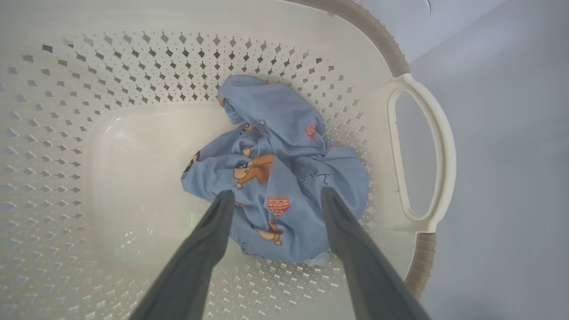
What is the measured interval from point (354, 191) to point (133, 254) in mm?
232

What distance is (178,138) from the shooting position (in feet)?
0.81

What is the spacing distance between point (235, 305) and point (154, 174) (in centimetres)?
16.2

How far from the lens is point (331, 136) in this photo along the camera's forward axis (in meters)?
0.21

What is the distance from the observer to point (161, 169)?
0.787ft

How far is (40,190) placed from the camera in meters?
0.18

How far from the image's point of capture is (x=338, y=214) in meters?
0.08

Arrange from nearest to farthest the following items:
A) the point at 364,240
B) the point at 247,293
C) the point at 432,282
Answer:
the point at 364,240, the point at 247,293, the point at 432,282

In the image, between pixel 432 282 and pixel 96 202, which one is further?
pixel 432 282

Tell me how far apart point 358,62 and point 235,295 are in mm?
207

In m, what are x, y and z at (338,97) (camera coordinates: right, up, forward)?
(0.047, 0.063, 0.190)

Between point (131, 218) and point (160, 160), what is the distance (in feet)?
0.23

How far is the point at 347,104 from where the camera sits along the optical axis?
0.610 feet

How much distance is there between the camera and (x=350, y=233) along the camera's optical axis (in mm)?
75

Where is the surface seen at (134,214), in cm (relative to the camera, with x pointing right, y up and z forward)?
(-16.1, -4.9, 23.0)

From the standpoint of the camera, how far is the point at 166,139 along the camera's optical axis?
0.799 feet

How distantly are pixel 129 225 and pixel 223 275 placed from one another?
0.388 ft

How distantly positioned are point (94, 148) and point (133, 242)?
10.7cm

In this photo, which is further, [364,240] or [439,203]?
[439,203]

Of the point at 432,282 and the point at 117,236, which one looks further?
the point at 432,282

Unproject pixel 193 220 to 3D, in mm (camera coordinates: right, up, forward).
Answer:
(-102, -58, 244)

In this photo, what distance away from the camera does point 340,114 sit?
0.19 m

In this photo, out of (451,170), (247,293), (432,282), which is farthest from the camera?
(432,282)
